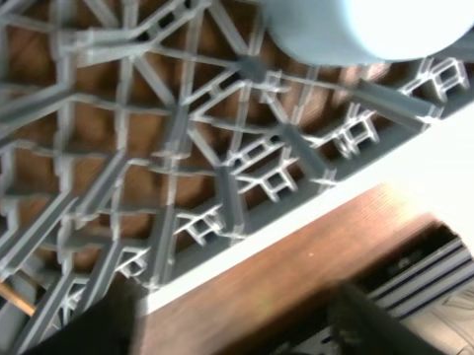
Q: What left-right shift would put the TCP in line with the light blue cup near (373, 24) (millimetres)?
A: 49 mm right
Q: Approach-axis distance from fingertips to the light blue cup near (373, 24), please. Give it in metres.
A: 0.050 m
